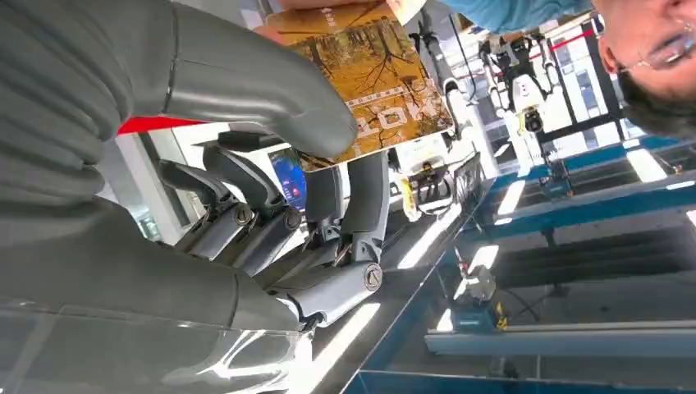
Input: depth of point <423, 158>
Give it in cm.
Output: 203.8 cm.
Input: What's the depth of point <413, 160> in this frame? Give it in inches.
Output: 80.3 in.
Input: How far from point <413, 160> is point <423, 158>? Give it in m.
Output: 0.057 m.
